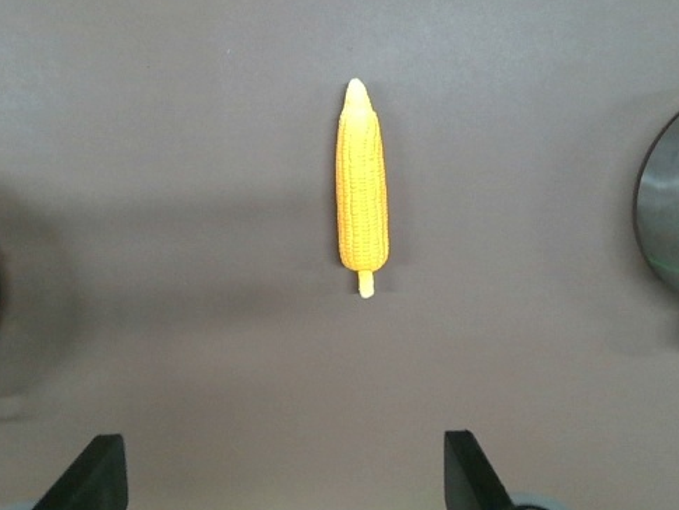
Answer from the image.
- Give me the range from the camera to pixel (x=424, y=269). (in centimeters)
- roughly 56.8 cm
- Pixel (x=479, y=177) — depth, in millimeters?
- roughly 543 mm
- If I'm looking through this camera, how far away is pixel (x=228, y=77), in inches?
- roughly 20.4 in
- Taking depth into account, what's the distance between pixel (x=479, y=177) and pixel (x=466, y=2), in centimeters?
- roughly 16.5 cm
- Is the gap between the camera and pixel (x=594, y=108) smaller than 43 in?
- yes
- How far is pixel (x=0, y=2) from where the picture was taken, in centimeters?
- roughly 49.8 cm
